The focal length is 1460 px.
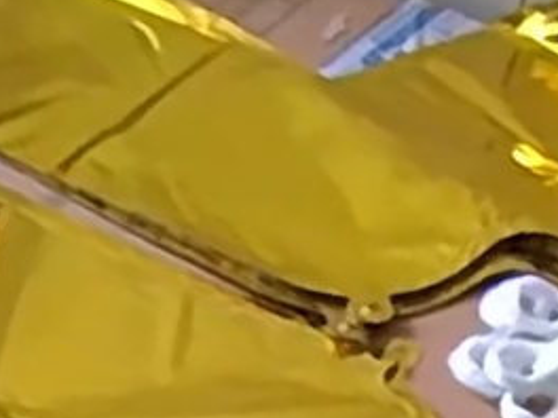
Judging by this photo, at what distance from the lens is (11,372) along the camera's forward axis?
0.547 metres

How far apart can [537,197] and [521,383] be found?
0.111 metres

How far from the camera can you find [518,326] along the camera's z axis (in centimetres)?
55.6

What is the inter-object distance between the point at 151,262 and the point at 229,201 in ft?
0.158

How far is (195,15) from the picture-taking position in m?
0.742

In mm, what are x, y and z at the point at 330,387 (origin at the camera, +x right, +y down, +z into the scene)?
(19, 66, 544)

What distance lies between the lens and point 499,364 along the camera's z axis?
0.542m

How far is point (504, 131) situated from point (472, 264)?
0.340 ft

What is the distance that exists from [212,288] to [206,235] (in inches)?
1.29

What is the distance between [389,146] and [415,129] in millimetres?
22

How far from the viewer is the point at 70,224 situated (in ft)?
2.024

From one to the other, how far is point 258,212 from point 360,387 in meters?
0.108

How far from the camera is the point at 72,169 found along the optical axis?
2.134 ft

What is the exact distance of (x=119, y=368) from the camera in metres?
0.545

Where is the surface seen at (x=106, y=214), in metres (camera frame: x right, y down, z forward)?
(-0.072, 0.002, 0.626)

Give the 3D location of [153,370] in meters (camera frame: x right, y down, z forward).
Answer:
(-0.046, 0.060, 0.545)

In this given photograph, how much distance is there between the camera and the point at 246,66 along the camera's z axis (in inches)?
27.47

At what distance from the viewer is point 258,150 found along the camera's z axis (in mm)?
647
